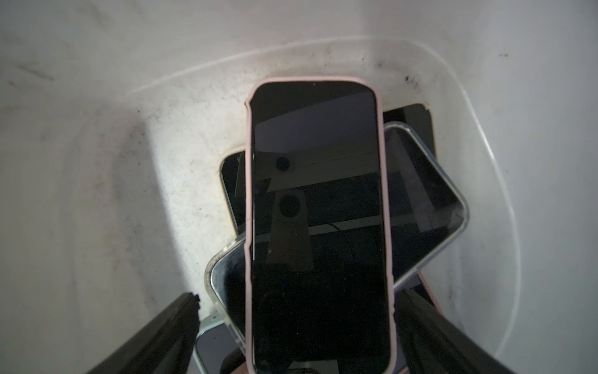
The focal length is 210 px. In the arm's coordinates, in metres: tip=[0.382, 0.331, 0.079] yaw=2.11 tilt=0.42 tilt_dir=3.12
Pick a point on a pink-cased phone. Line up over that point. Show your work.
Pink-cased phone: pixel (310, 78)
Where the gripper would land: (277, 248)
Error right in the image ≈ 0.017 m
Error up in the image ≈ 0.106 m
Image right, in the arm's axes = (cos(yaw), sin(yaw)) = (cos(2.11), sin(2.11)) = (-0.513, 0.858)
Image up, in the arm's axes = (-sin(yaw), cos(yaw)) = (-0.858, -0.513)
Move = error right · image right + error up · image up = 0.017 · (-0.513, 0.858) + 0.106 · (-0.858, -0.513) = (-0.100, -0.040) m
Goal = tip + move = (0.382, 0.331) + (-0.100, -0.040) = (0.282, 0.291) m
Length of the move = √((-0.100)² + (-0.040)²) = 0.108 m
Lined up already (within 0.02 m)? 0.108 ≥ 0.02, so no
